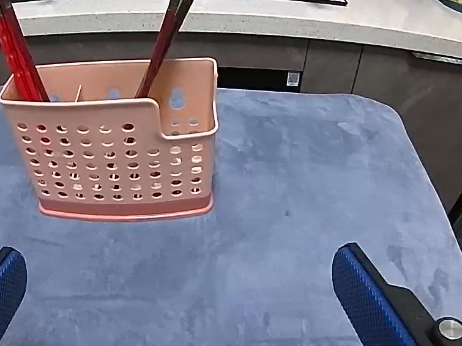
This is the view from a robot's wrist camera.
> Grasp planning: width of the pink perforated basket @ column 104, row 155? A rough figure will do. Write numbers in words.
Eighteen centimetres.
